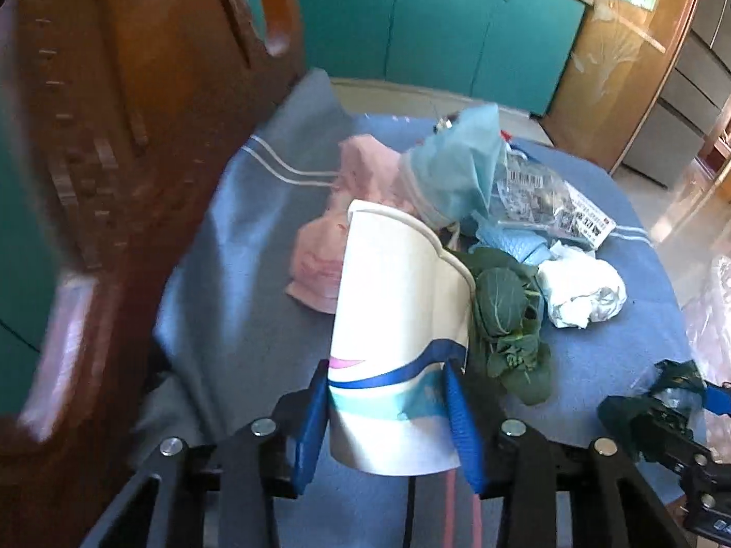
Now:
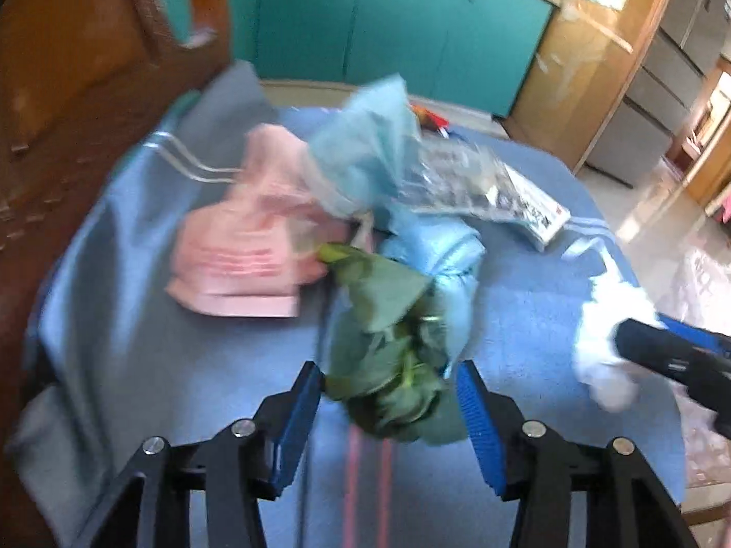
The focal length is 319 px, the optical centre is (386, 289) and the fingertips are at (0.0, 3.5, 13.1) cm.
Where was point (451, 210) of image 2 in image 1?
[527, 225]
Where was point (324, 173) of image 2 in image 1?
[424, 193]
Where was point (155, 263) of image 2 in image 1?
[259, 260]
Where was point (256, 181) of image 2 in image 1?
[355, 192]
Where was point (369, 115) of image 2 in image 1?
[470, 149]
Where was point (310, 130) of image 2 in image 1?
[393, 141]
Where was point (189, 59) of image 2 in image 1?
[274, 68]
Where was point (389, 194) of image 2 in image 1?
[477, 210]
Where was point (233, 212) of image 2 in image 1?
[344, 226]
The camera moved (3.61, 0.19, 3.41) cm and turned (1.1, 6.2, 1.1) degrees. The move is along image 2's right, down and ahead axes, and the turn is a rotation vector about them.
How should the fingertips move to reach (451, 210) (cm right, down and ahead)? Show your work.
Match in image 1: (527, 225)
Lens distortion: too large to triangulate
Depth ~ 16.9 cm
Right of the camera = (x - centre x) * depth / focal length = (451 - 386) * 16.9 / 319 = 3.4 cm
Down from the camera = (y - centre y) * depth / focal length = (210 - 289) * 16.9 / 319 = -4.2 cm
Offset = (right, down, depth) - fingertips = (3.4, -4.2, 16.9) - (0.0, 3.5, 13.1) = (3.4, -7.7, 3.8) cm
Would closing now pinch that exact spot? no
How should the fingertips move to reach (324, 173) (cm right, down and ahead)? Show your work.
Match in image 1: (424, 193)
Lens distortion: too large to triangulate
Depth ~ 14.6 cm
Right of the camera ~ -3.0 cm
Down from the camera ~ -5.6 cm
Offset = (right, down, depth) - fingertips = (-3.0, -5.6, 14.6) - (0.0, 3.5, 13.1) = (-3.0, -9.1, 1.5) cm
Would closing now pinch that exact spot? no
